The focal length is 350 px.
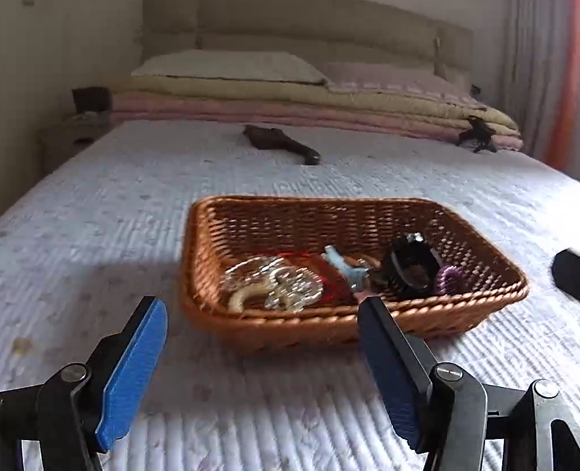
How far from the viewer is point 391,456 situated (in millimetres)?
184

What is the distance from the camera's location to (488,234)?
49.8 centimetres

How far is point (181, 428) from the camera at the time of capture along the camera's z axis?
187 millimetres

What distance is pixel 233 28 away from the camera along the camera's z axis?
1.493 metres

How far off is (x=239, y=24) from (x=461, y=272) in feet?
5.327

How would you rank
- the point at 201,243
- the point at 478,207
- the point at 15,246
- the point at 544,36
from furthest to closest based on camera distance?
the point at 544,36, the point at 478,207, the point at 15,246, the point at 201,243

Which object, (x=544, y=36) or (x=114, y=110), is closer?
(x=114, y=110)

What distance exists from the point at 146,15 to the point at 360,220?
168.9 cm

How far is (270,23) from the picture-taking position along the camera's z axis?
1.513 metres

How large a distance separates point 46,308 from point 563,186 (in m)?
1.355

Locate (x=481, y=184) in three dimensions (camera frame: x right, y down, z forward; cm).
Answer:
(46.8, -11.4, 76.5)

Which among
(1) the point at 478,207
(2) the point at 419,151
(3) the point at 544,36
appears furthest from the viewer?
(3) the point at 544,36

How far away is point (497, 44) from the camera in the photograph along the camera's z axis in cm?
185.1

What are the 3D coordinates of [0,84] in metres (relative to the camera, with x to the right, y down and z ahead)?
(-1.178, -0.597, 0.983)

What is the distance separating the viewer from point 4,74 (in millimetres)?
993

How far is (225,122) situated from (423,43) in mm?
1332

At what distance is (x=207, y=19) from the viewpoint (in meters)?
1.458

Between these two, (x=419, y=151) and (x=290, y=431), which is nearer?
(x=290, y=431)

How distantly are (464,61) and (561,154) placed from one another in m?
0.819

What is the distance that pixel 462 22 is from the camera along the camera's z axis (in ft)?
5.770

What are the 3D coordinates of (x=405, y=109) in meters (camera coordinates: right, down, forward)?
(0.454, -0.480, 1.259)

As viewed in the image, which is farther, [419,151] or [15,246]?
[419,151]

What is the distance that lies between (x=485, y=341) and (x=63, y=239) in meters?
0.464
